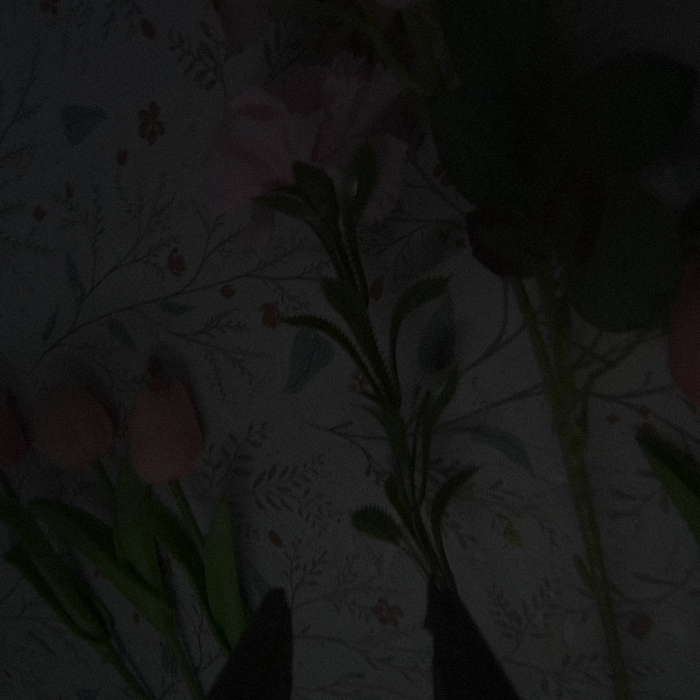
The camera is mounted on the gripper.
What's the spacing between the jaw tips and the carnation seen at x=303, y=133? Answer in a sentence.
The carnation seen at x=303, y=133 is 4.6 in away.

